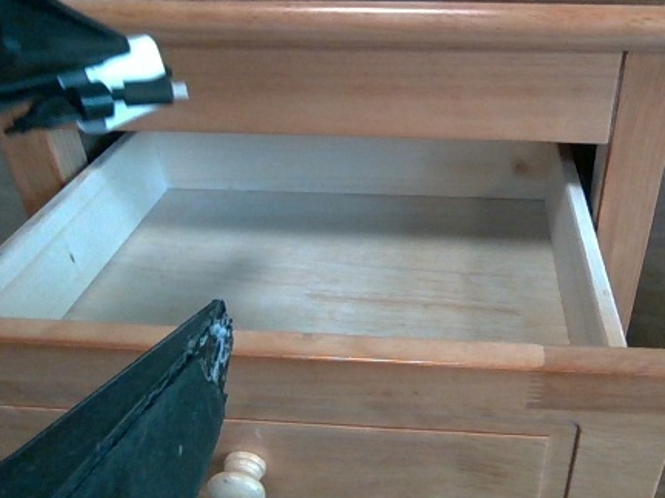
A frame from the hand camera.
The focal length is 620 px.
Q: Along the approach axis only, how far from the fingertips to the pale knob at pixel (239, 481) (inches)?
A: 3.3 inches
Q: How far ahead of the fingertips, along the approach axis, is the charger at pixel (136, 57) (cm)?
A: 16.2 centimetres
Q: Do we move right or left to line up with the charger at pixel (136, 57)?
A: left
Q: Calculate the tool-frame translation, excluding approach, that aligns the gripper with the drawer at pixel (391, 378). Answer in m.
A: 0.020 metres left / 0.123 metres down
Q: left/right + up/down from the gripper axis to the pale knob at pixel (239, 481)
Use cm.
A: 8.6 centimetres left / 17.4 centimetres down
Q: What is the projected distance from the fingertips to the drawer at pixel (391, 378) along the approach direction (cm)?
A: 9.7 centimetres
